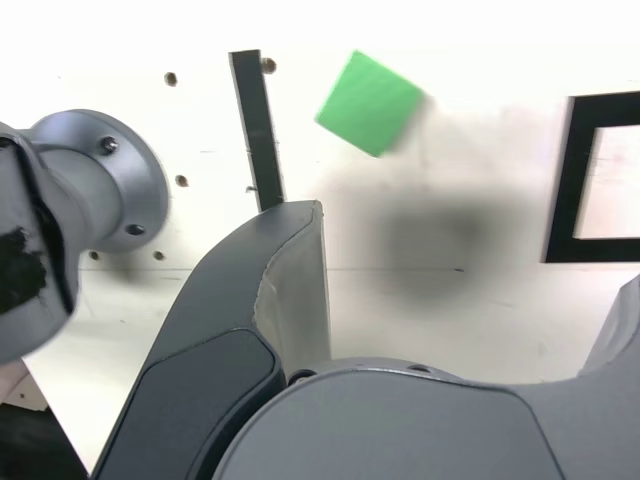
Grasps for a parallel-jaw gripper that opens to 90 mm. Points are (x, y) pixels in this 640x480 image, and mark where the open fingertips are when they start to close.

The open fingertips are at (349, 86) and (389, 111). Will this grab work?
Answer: No

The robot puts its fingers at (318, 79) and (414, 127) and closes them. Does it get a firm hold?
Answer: Yes

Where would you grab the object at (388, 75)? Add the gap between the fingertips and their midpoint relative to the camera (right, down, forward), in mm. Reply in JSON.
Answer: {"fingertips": [[322, 69], [416, 128]], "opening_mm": 63, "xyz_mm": [30, -80, 220]}

